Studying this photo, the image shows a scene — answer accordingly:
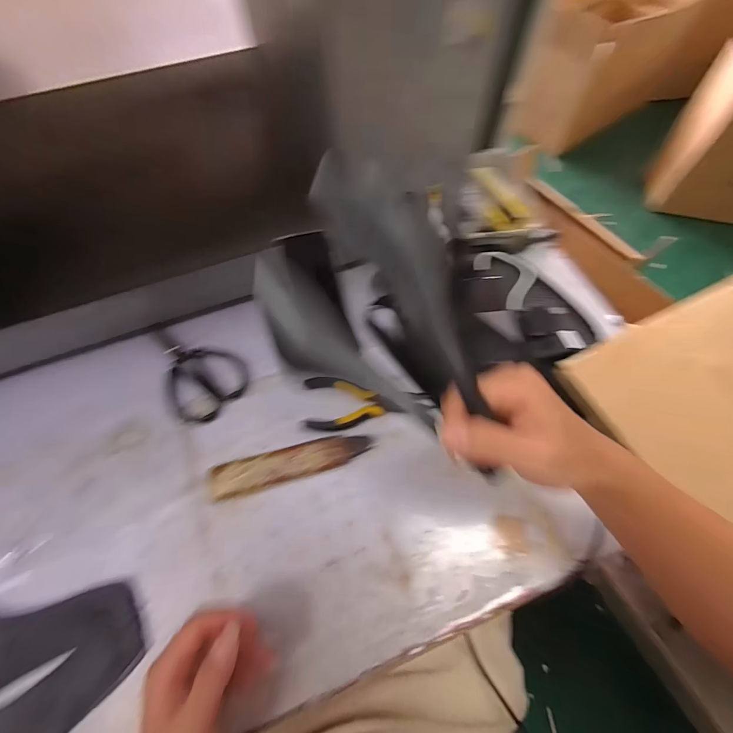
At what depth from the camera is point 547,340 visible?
45.5 cm

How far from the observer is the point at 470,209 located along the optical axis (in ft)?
1.771

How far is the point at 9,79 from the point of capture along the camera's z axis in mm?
679

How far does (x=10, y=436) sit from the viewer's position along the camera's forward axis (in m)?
0.444

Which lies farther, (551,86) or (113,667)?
(551,86)

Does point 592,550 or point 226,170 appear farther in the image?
point 226,170

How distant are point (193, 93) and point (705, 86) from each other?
1912 mm

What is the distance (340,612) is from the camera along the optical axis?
1.181 feet

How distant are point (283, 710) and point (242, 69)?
0.924 metres

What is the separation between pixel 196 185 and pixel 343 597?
70.4cm

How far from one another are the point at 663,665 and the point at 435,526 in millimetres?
944

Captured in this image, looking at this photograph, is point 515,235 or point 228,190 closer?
point 515,235

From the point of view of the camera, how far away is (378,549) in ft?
1.264

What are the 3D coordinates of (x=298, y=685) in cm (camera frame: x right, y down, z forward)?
(-6.3, 29.3, 33.4)

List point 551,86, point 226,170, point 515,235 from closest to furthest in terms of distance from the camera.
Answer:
point 515,235, point 226,170, point 551,86

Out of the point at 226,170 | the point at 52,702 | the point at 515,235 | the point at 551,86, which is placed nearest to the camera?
the point at 52,702

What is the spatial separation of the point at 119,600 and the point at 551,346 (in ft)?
1.822

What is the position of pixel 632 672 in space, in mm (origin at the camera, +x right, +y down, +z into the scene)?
(689, 793, 941)

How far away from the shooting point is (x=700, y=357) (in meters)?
0.432

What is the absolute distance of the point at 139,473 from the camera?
42.9cm

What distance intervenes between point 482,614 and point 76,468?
48.0cm

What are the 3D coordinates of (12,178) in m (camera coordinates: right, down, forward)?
(-0.676, -0.359, 0.692)

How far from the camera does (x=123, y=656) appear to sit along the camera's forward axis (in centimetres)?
35.0
